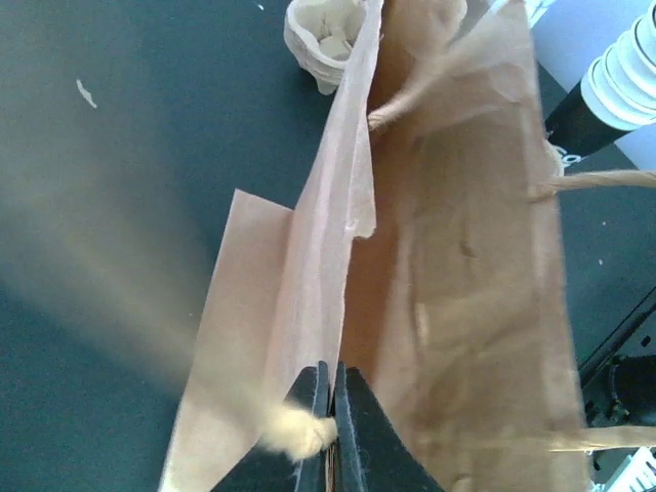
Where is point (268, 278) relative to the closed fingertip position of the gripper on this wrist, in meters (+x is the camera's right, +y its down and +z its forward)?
(-0.057, -0.006, 0.272)

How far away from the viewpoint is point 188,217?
389 millimetres

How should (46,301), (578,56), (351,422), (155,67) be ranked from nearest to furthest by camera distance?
(351,422) → (46,301) → (155,67) → (578,56)

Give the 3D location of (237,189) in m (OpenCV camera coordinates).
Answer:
(-0.094, -0.061, 0.410)

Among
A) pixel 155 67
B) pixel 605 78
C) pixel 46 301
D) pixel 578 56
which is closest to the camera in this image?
pixel 46 301

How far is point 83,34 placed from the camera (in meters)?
0.437

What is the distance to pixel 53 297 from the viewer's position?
34.2cm

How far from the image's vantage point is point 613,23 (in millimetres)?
521

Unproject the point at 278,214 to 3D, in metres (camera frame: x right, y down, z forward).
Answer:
(-0.050, -0.033, 0.396)

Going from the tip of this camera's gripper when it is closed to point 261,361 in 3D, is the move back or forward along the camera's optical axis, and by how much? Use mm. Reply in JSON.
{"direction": "forward", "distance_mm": 247}

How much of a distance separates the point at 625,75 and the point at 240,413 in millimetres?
465

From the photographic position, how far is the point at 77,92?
41.1 centimetres

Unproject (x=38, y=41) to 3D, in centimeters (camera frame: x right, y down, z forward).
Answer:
(-30.9, -22.0, 42.3)

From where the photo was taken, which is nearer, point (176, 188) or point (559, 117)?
point (176, 188)

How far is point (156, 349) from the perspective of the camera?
34.4cm

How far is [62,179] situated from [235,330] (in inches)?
8.69

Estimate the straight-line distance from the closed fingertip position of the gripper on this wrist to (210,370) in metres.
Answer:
0.273

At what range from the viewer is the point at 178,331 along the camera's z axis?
352mm

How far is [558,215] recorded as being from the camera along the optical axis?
0.479 meters

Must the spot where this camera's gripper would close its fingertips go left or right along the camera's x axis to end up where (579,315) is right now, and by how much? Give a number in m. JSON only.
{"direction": "right", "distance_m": 0.274}

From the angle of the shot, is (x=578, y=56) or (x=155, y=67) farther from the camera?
(x=578, y=56)

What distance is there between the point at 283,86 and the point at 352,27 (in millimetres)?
104

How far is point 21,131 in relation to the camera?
38.5 cm

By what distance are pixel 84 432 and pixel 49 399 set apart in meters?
0.039

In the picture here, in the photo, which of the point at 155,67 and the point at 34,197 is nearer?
the point at 34,197

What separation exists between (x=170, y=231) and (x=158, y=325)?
8.9 centimetres

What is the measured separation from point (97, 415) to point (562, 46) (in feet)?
2.394
